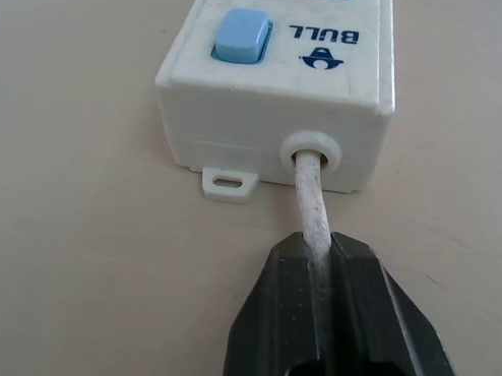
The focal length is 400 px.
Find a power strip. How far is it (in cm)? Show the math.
Pixel: (275, 69)
Opposite edges: (157, 86), (393, 86)
Span in the image = 393 - 157 = 236 px
Real span: about 5.9 cm
Depth = focal length * real span / span in the image = 400 * 5.9 / 236 = 10.0 cm
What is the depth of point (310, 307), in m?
0.067
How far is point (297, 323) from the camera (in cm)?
6.4
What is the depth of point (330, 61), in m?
0.102
